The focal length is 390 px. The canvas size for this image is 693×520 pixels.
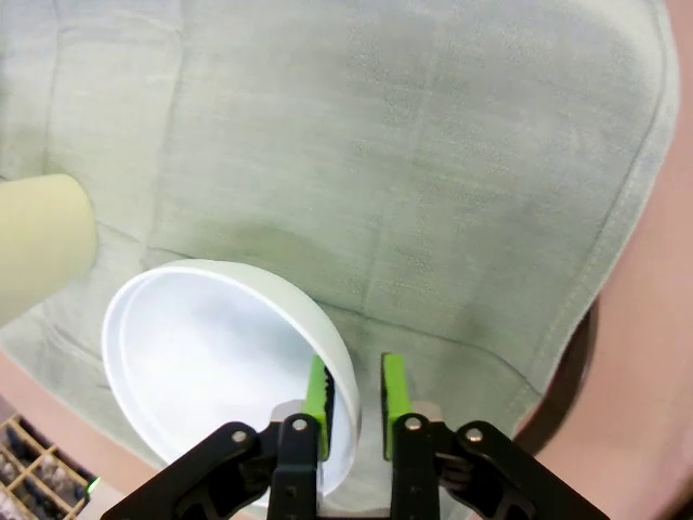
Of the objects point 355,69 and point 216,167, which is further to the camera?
point 216,167

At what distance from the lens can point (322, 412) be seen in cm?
10.7

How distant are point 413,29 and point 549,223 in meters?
0.090

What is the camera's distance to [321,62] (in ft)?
0.457

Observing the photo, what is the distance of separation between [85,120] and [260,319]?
153 mm

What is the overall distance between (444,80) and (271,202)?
0.085m

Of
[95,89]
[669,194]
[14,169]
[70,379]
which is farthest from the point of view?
[70,379]

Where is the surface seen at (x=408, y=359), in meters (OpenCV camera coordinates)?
(0.027, 0.040, 0.170)

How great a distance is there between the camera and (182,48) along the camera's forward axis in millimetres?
148

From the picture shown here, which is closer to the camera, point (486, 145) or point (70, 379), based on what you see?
point (486, 145)

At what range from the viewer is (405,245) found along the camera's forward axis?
0.154 meters

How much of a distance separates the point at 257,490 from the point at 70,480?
9.533 ft

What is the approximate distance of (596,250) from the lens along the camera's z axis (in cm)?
12.9

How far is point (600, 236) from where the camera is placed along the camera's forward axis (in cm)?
12.8

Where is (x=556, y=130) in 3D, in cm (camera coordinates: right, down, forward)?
(7.8, -5.2, 12.8)

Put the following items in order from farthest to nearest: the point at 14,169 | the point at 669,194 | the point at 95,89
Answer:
the point at 14,169, the point at 95,89, the point at 669,194

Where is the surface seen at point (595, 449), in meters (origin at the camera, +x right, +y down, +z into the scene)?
(0.135, 0.099, 0.170)

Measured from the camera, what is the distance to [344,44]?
0.445 feet

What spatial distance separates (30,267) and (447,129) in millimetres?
197

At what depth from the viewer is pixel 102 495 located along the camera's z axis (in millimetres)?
417

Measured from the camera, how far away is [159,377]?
0.497 ft

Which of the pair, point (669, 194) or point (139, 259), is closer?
point (669, 194)

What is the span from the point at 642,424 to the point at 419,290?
151 mm
